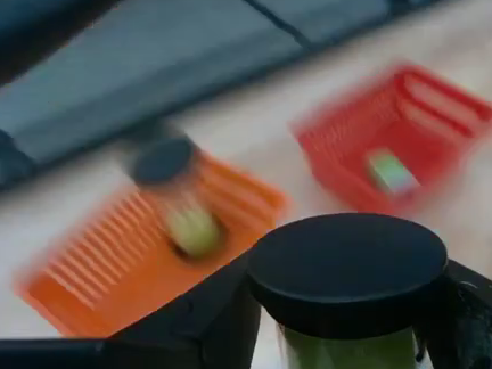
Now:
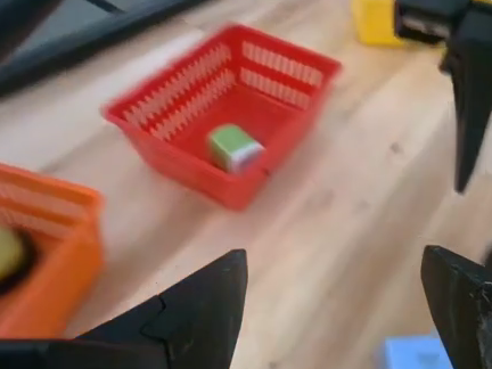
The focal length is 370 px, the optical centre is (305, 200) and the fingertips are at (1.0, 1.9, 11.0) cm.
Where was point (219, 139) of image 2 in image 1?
[376, 163]
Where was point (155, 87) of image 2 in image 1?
[335, 116]
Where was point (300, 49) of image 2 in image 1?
[465, 95]
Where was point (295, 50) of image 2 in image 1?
[460, 95]
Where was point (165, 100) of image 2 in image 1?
[340, 127]
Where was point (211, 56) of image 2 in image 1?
[383, 92]
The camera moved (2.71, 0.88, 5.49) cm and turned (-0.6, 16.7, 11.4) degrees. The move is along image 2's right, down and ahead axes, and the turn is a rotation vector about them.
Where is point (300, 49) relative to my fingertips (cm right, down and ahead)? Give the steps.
Same point in image 1: (465, 95)
Lens distortion: small
Without the rotation = (465, 95) rotated by (0.6, -16.7, -11.4) degrees = (327, 81)
Parallax in y = 81 - 49 = 32 px
Pixels from centre = 81 - 200 = -119 px
Depth = (focal length * move down - pixels from centre * move ahead) / parallax = (370 * 0.88 - (-119) * 5.49) / 32 = (325.6 - (-653.31)) / 32 = 978.91 / 32 = 30.6 cm
Right of the camera = (x - centre x) * depth / focal length = (300 - 305) * 30.6 / 370 = -0.4 cm
Down from the camera = (y - centre y) * depth / focal length = (49 - 200) * 30.6 / 370 = -12.5 cm
From the fingertips = (right, down, depth) - fingertips = (-0.4, -12.5, 30.6) - (1.0, 1.9, 11.0) = (-1.4, -14.4, 19.6) cm
If I closed now, would that point be between the fingertips? no
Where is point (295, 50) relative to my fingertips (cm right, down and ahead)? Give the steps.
Same point in image 1: (460, 95)
Lens distortion: small
Without the rotation = (460, 95) rotated by (0.6, -16.7, -11.4) degrees = (323, 81)
Parallax in y = 81 - 50 = 31 px
Pixels from centre = 81 - 200 = -119 px
Depth = (focal length * move down - pixels from centre * move ahead) / parallax = (370 * 0.88 - (-119) * 5.49) / 31 = (325.6 - (-653.31)) / 31 = 978.91 / 31 = 31.6 cm
Right of the camera = (x - centre x) * depth / focal length = (295 - 305) * 31.6 / 370 = -0.9 cm
Down from the camera = (y - centre y) * depth / focal length = (50 - 200) * 31.6 / 370 = -12.8 cm
From the fingertips = (right, down, depth) - fingertips = (-0.9, -12.8, 31.6) - (1.0, 1.9, 11.0) = (-1.9, -14.7, 20.6) cm
If I closed now, would that point be between the fingertips? no
